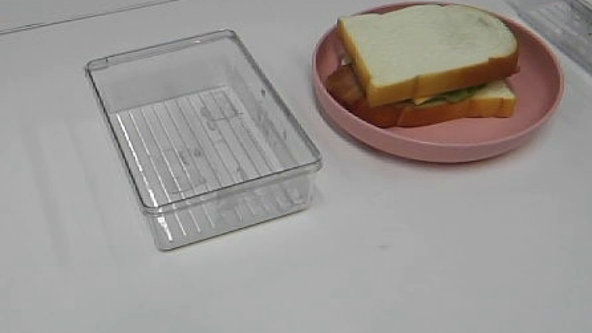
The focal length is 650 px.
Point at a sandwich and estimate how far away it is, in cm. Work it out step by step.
Position in the image: (422, 65)
Edge pixels: (338, 68), (517, 61)
Apparent size = √((517 − 338)² + (68 − 61)²) = 179 px
Real size ≈ 14.5 cm
Distance = focal length × real size ÷ apparent size = 650 × 14.5 ÷ 179 = 52.7 cm
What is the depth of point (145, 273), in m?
0.460
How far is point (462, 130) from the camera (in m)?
0.547
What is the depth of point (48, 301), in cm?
44.5
